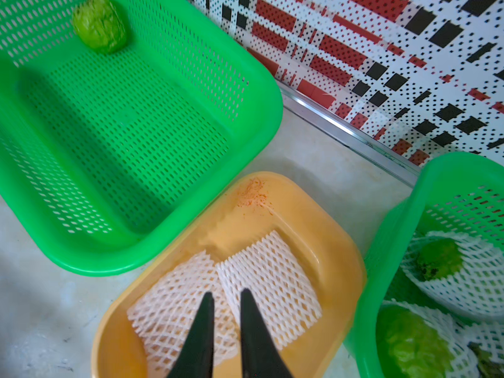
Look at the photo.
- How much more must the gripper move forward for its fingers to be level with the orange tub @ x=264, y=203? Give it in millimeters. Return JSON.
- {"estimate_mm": 184}
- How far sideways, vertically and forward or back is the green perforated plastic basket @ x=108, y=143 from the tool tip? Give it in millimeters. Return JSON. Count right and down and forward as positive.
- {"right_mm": -164, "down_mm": -4, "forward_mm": 228}
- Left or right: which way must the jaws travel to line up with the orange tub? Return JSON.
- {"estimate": "right"}
